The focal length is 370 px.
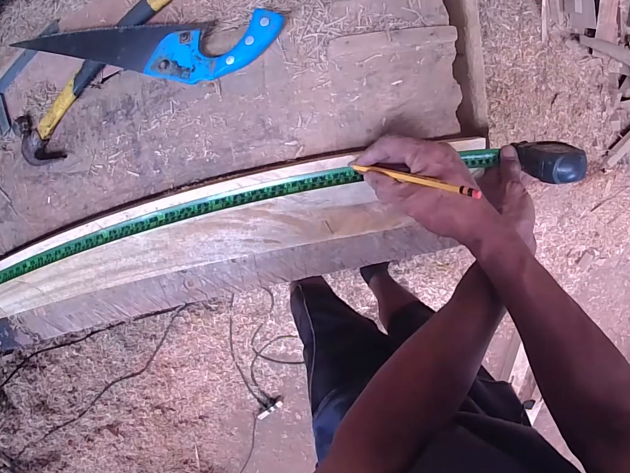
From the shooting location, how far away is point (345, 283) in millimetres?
1298

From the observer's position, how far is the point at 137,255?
48.6 centimetres

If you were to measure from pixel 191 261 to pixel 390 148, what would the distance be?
11.85 inches

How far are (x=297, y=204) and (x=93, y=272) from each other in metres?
0.336

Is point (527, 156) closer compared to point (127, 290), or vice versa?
point (527, 156)

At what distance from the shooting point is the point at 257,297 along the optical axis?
53.27 inches

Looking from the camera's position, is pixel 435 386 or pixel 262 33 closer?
pixel 435 386

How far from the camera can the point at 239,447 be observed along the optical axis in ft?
5.003

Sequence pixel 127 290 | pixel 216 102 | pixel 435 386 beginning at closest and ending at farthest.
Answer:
pixel 435 386 → pixel 216 102 → pixel 127 290

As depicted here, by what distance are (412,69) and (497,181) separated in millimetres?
175

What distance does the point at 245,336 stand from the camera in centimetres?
137.8

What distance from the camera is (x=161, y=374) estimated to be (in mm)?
1258

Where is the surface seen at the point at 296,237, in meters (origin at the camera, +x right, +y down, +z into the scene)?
(-0.024, 0.000, 0.475)

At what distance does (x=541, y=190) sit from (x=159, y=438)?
1.722 m

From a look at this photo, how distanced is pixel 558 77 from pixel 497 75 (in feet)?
0.571

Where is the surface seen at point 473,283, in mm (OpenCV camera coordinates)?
(160, 46, 351)

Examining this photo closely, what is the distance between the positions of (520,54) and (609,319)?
131.5 cm

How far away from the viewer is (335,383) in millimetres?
613

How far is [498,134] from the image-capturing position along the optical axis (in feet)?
2.799

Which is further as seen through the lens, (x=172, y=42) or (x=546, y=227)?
(x=546, y=227)

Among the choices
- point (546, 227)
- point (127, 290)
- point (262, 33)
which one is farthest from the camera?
point (546, 227)

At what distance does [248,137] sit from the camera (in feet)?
1.498

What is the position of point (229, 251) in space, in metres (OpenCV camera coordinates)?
(-0.115, 0.017, 0.485)
